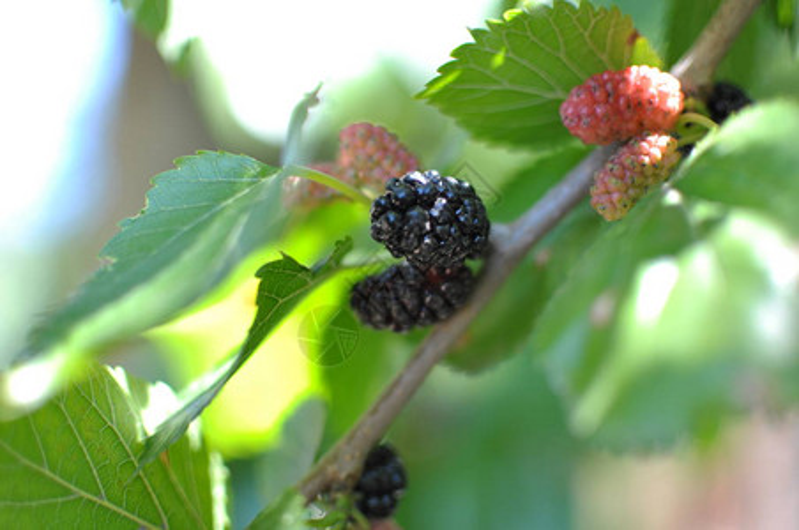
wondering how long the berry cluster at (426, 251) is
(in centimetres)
2.5 cm
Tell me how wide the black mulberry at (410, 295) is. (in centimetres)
1.0 cm
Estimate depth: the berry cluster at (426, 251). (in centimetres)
17.6 cm
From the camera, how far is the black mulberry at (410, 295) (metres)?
0.190 m
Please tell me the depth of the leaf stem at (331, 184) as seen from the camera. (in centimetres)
18.2 cm
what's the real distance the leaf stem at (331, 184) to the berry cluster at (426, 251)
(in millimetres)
19 mm
